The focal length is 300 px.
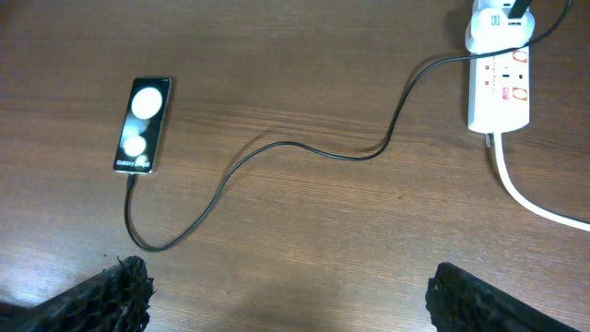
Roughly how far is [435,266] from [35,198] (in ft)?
2.026

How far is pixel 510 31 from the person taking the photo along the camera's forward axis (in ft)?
1.192

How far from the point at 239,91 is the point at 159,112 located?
0.136 meters

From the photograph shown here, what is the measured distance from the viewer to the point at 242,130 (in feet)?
1.497

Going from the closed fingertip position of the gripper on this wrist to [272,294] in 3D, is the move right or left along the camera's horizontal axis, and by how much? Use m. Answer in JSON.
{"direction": "left", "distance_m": 0.026}

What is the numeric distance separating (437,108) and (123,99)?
1.648 ft

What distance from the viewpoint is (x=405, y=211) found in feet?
1.271

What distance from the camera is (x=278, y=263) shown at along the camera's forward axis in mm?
398

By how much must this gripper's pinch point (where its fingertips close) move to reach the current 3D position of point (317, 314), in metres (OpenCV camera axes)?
(0.032, 0.153, 0.280)

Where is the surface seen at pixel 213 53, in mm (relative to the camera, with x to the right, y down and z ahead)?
(-133, -187, 501)

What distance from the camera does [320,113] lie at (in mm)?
441

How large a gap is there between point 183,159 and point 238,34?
228 mm

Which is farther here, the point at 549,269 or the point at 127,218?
the point at 127,218

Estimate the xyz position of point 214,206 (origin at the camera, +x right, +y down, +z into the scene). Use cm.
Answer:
(-11.3, 5.9, 43.3)

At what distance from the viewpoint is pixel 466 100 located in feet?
1.344

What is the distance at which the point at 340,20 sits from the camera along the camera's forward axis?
1.561 feet

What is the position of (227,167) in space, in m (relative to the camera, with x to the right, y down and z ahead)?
(-0.097, 0.003, 0.445)

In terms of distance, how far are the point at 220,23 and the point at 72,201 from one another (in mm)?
382

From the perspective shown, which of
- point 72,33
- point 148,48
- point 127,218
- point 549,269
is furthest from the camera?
point 72,33

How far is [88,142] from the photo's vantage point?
500mm

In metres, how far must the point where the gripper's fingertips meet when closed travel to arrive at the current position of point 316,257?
0.311

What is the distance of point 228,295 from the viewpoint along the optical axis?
39.9 centimetres

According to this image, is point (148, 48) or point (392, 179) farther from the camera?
point (148, 48)

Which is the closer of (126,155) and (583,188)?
(583,188)

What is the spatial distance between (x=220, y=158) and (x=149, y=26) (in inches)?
11.81

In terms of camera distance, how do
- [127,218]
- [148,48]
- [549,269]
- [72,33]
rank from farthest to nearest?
[72,33] → [148,48] → [127,218] → [549,269]

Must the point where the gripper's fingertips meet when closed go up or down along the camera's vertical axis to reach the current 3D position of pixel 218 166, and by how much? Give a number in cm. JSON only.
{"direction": "up", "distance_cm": 3.3}
